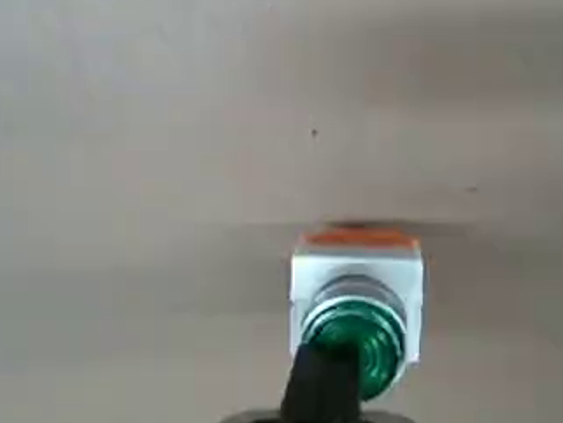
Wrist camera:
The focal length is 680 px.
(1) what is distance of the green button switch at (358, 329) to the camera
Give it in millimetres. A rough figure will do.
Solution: 175 millimeters.
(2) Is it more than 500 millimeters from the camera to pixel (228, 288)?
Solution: No.
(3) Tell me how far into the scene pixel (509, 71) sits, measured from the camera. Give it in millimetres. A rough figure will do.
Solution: 212 millimeters.
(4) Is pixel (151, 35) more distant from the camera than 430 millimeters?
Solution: No.
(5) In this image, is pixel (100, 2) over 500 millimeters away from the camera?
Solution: No.
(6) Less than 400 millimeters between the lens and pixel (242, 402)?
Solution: Yes.
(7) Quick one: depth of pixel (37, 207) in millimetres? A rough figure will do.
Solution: 245 millimeters.
